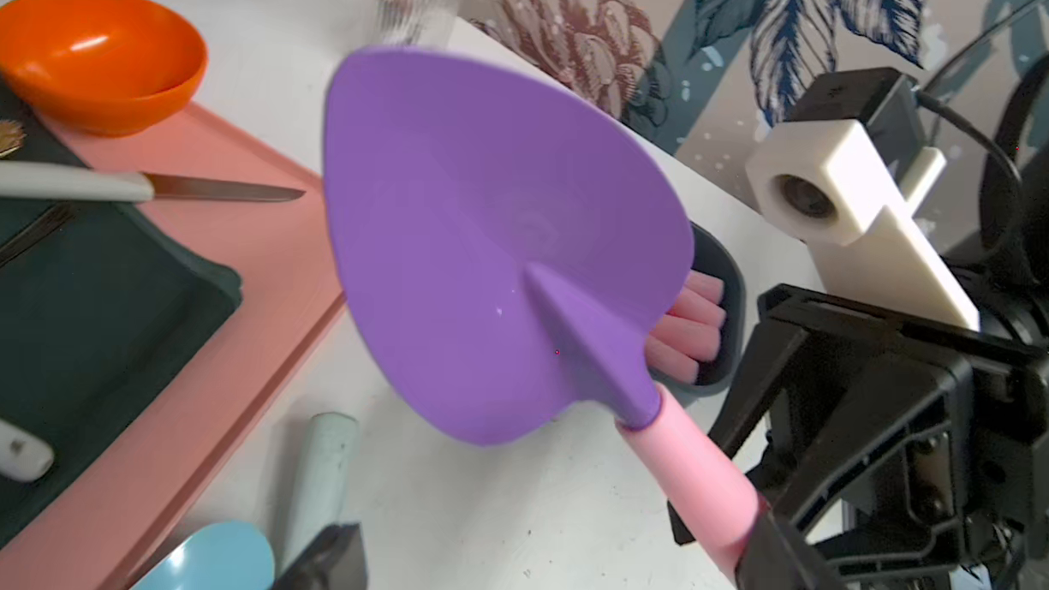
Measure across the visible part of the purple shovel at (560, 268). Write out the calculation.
True size ≈ 7.4 cm
Edge pixels: (475, 442), (628, 133)
Size in the image = √((628 - 475)² + (442 - 133)²) = 345 px
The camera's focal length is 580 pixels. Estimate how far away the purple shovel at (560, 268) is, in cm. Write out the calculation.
Depth = focal length × true size / size in the image = 580 × 7.4 / 345 = 12.4 cm
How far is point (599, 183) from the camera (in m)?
0.12
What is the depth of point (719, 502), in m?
0.15
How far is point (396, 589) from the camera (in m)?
0.29
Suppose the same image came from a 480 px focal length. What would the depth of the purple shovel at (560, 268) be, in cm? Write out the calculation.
Depth = focal length × true size / size in the image = 480 × 7.4 / 345 = 10.3 cm
